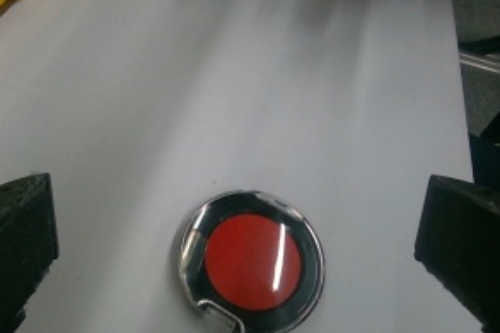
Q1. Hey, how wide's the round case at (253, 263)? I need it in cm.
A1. That'd be about 6.0 cm.

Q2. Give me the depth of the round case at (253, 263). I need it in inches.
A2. It's about 6.0 in away.

